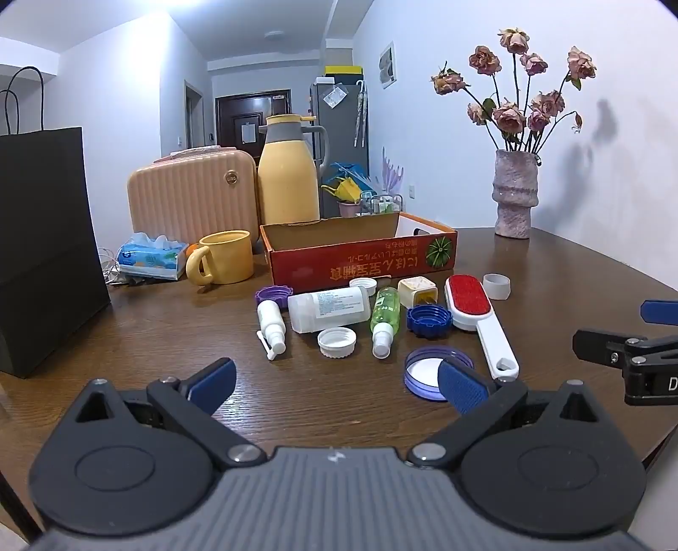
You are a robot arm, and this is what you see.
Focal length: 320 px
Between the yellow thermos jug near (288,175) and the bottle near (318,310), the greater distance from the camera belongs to the yellow thermos jug.
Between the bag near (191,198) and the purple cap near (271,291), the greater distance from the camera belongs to the bag.
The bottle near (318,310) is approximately 4 cm in width.
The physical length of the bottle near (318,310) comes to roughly 9 cm.
